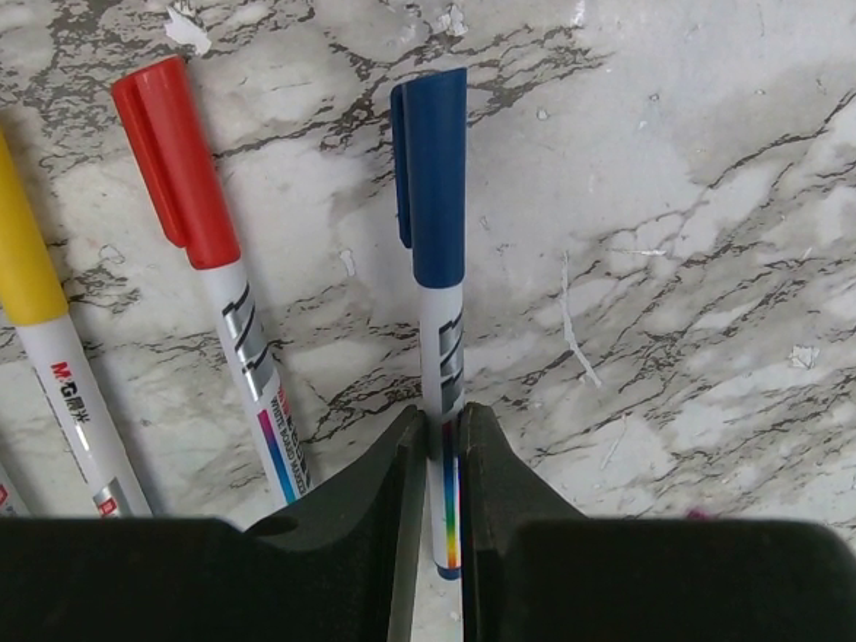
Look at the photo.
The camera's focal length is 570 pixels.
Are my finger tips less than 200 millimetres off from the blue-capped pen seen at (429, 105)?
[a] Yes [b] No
[a] Yes
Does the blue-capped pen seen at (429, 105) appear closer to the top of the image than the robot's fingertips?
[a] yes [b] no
[a] yes
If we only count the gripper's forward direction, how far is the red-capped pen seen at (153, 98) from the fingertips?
2.6 centimetres
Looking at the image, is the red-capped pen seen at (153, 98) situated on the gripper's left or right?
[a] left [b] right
[a] left
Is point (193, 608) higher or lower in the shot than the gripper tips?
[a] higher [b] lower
[b] lower
